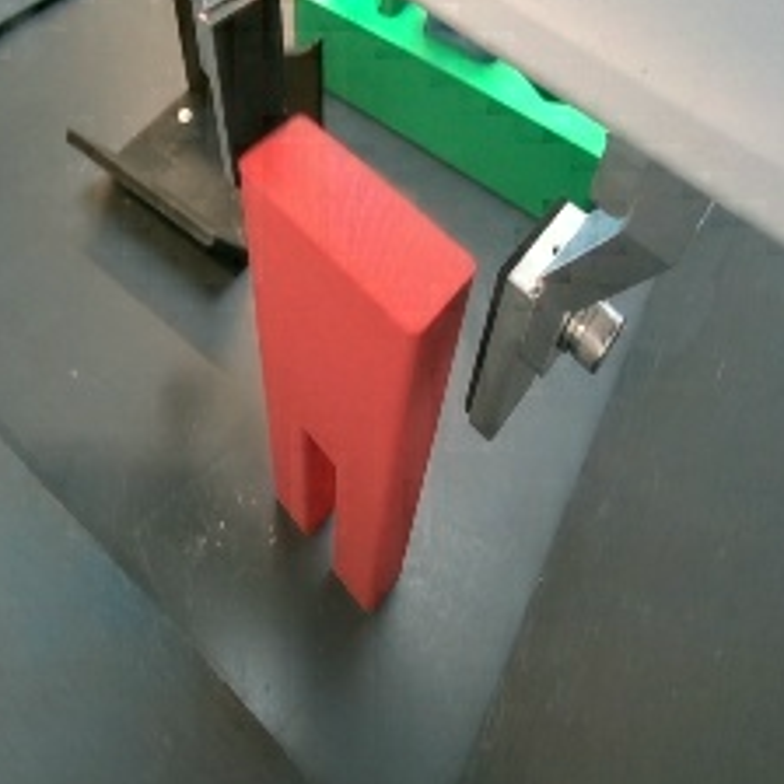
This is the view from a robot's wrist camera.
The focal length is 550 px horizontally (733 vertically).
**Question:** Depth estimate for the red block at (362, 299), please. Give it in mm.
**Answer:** 129

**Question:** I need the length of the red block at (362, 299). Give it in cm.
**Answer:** 14.1

